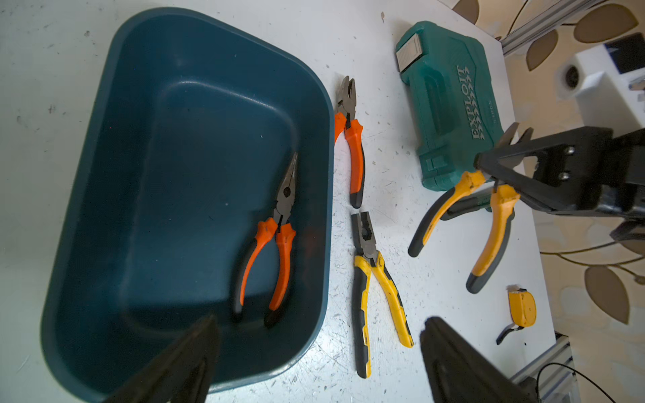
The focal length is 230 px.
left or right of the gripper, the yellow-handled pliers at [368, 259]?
Right.
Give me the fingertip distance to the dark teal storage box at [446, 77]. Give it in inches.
Approximately 15.4 in.
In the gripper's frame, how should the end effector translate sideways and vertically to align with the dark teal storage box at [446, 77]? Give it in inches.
Right 7.7 in, then up 3.5 in.
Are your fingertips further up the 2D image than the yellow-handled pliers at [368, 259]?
No.
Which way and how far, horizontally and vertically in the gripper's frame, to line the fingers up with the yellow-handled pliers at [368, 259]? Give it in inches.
Right 2.2 in, then down 3.7 in.
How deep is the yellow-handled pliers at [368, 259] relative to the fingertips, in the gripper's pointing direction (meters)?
Approximately 0.150 m.
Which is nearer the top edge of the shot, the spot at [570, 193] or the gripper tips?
The spot at [570, 193].
